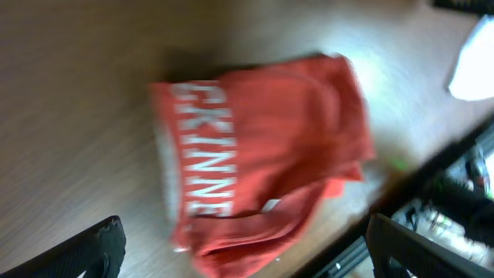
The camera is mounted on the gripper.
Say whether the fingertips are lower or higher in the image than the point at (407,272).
The fingertips are higher in the image.

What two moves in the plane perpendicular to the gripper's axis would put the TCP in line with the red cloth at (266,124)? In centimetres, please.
It's 1.9 cm right and 2.3 cm down.

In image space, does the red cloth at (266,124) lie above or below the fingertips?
The red cloth at (266,124) appears above the fingertips in the image.

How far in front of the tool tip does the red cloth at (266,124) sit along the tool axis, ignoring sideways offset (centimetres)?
15.7 cm forward.

